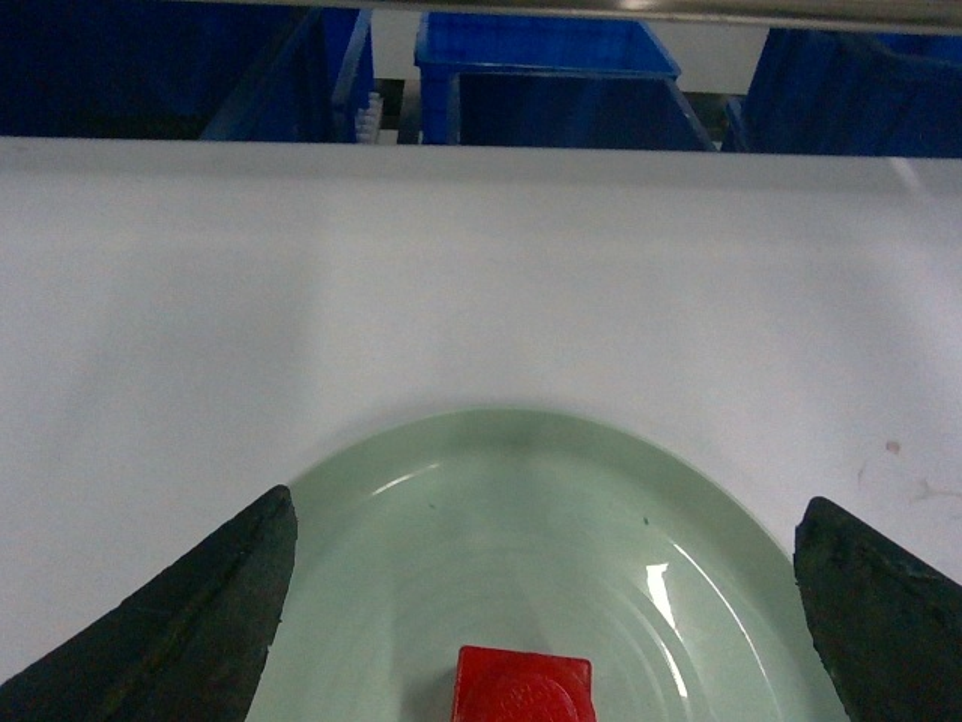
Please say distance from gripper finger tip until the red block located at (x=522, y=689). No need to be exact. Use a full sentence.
Distance from the claw tips to the red block located at (x=522, y=689) is estimated at 0.04 m.
